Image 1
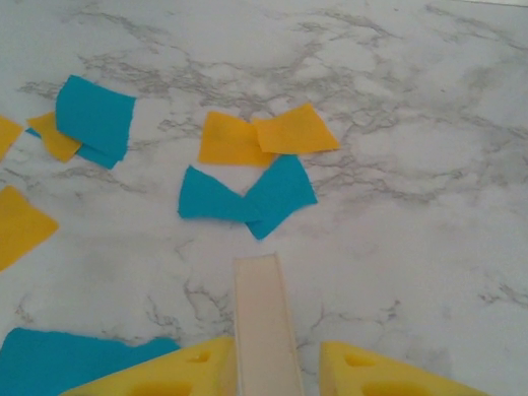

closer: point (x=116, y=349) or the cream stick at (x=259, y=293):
The cream stick at (x=259, y=293).
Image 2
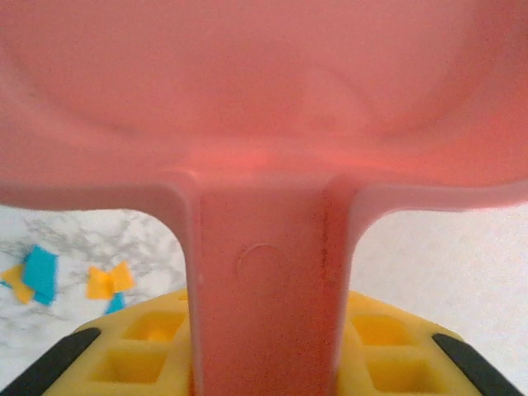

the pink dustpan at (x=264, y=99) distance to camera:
81 mm.
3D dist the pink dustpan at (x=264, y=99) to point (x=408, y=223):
796 mm.
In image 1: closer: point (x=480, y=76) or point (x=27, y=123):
Point (x=27, y=123).
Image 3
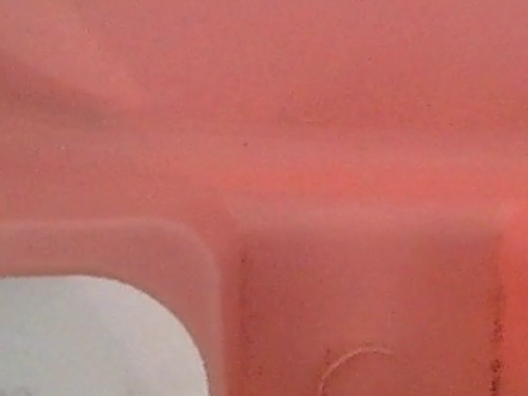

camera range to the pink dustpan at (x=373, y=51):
80 mm.
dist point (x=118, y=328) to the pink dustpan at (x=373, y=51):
163 mm.
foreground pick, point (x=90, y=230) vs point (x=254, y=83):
Point (x=90, y=230).
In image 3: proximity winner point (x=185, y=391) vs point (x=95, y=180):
Point (x=95, y=180).
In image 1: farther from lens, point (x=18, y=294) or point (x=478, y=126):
Point (x=478, y=126).
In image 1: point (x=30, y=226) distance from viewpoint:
274 mm.
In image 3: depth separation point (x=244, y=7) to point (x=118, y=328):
138 mm.
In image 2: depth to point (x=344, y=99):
81 mm.
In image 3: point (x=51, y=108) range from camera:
83 mm.
